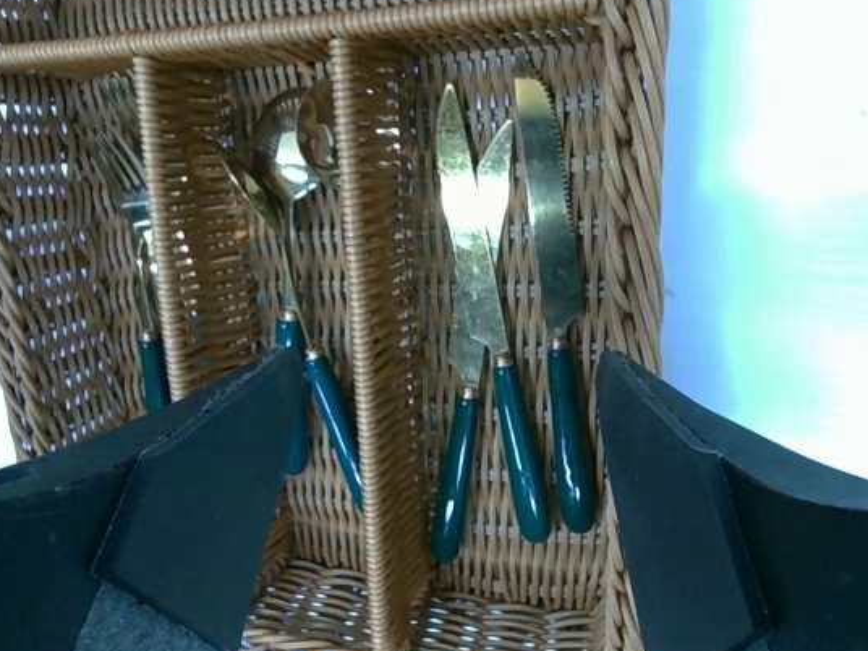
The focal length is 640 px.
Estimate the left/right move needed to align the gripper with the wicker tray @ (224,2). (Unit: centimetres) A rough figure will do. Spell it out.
ten centimetres left

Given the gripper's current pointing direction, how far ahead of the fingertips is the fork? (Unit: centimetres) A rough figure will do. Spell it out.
sixteen centimetres

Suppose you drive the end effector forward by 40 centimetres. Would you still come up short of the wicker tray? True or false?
false

